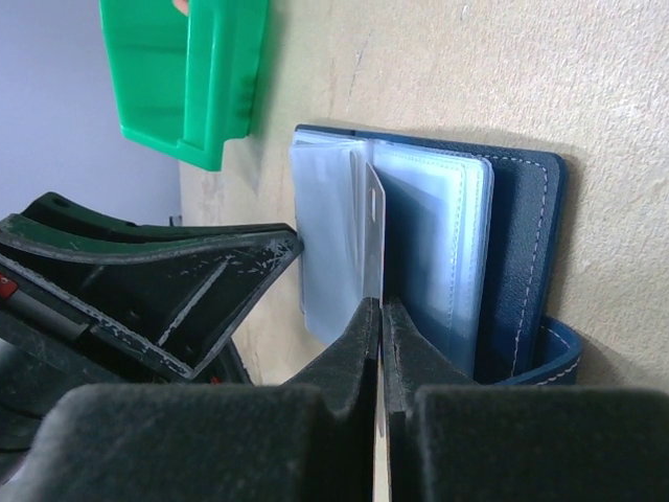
Operator: Guess how far the spot at (124, 103) is from the lens. [metres] Just the number.
Robot: 0.33
Operator: How far away from the viewer does the spot at (343, 198) sit (metres)? Just the number.
Robot: 0.18
Operator: What's the camera's distance to the spot at (420, 167) (metres)? Just the number.
Robot: 0.14
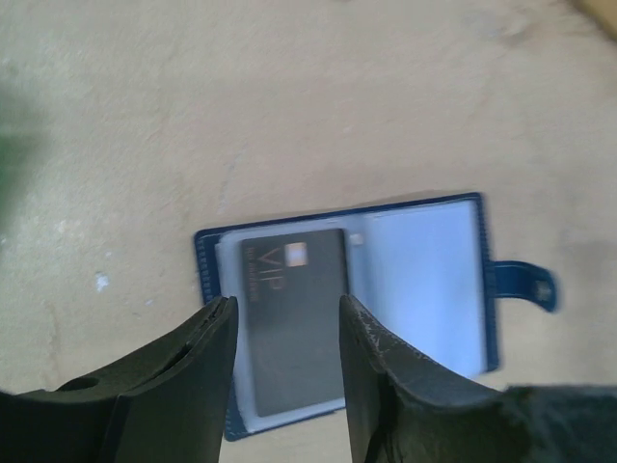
Operator: Guess how far the spot at (368, 348) is from the lens. [metres] Just the number.
Robot: 0.09
Operator: How far away from the viewer does the spot at (540, 18) sit (metres)? Just the number.
Robot: 0.24
Operator: What's the camera's distance to the spot at (442, 227) (metres)? Just the number.
Robot: 0.22
